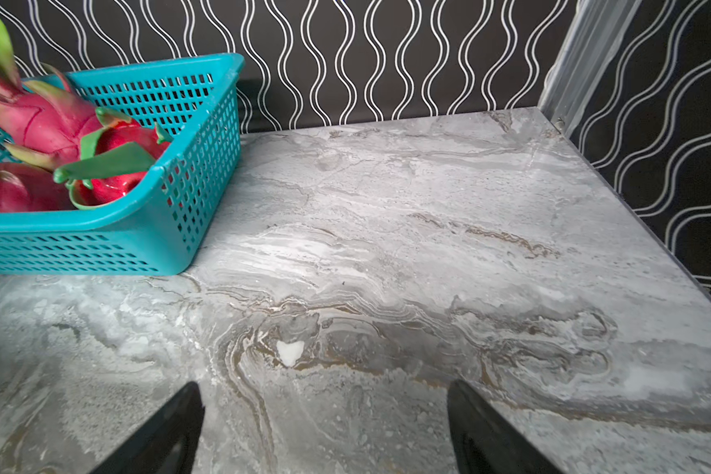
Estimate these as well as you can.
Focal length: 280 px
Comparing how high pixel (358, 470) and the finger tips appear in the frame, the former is lower.
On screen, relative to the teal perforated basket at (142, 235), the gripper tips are lower.
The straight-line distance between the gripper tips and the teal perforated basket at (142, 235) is 18.5 cm.
